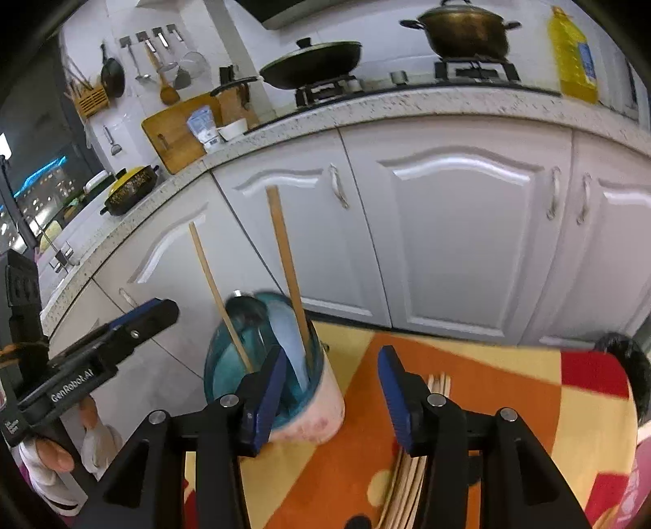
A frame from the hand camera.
Q: Between point <261, 221> and point <307, 128>, which is further from where the shot was taken? Answer in a sentence.
A: Ranking point <307, 128> and point <261, 221> by depth, the farther comes out as point <261, 221>.
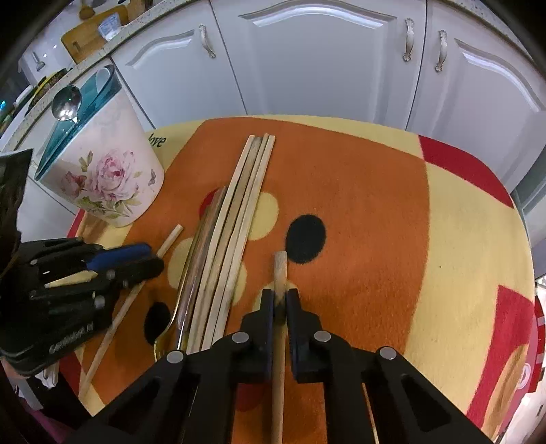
Q: Between point <228, 275> and point <302, 186>, which is further from where the shot was taken? Answer in a sentence.
A: Ranking point <302, 186> and point <228, 275> by depth, the farther comes out as point <302, 186>.
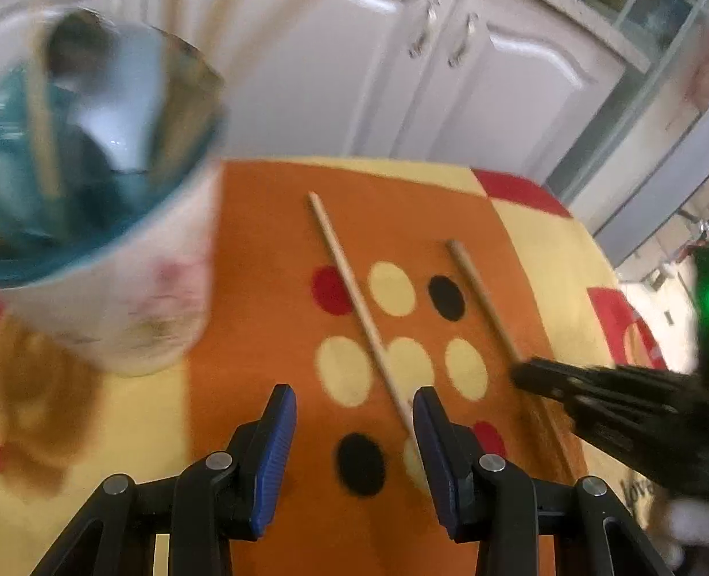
Q: Between point <245, 396> and point <653, 262>, which is further from where the shot was taken? Answer in a sentence.
A: Ranking point <653, 262> and point <245, 396> by depth, the farther comes out as point <653, 262>.
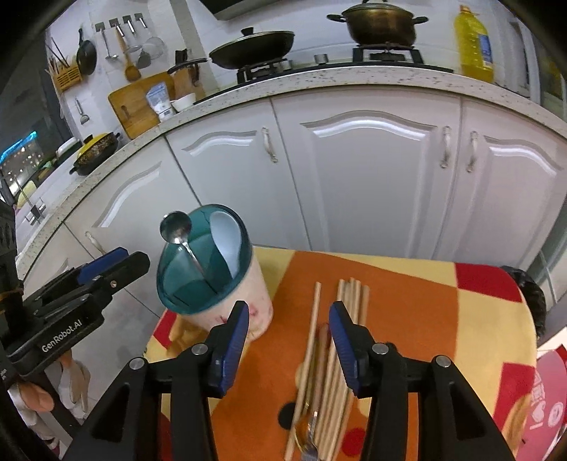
Q: Between point <216, 283> and point <205, 85>, which is further from where the shot was taken? Answer in a sentence.
A: Ranking point <205, 85> and point <216, 283> by depth, the farther comes out as point <205, 85>.
